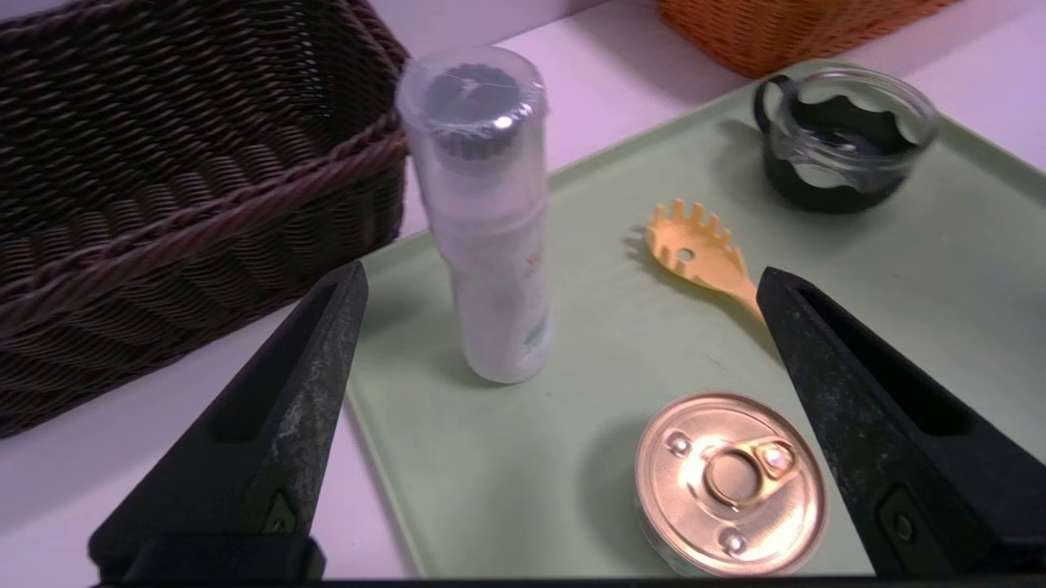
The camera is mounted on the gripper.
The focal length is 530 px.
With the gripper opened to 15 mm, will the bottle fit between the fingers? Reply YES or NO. NO
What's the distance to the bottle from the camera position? approx. 157 mm
